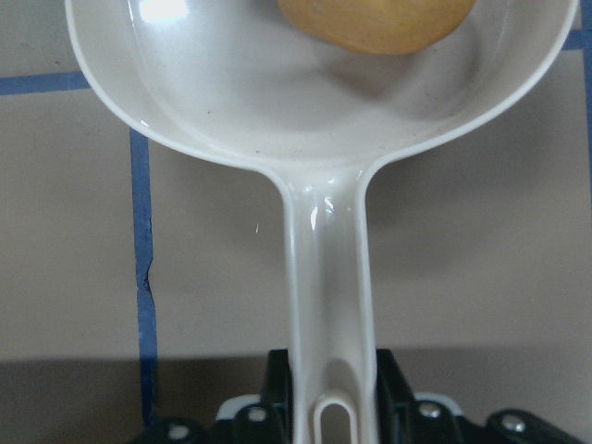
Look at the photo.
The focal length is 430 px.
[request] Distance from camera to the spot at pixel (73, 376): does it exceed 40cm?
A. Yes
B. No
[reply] B
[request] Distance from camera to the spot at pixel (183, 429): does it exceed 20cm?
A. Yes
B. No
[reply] B
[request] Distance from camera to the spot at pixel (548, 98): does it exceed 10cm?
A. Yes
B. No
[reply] A
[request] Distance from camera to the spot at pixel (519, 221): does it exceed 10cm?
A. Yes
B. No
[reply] A
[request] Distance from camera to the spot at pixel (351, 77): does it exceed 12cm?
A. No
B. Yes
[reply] B
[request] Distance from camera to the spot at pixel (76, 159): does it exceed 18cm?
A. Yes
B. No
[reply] A
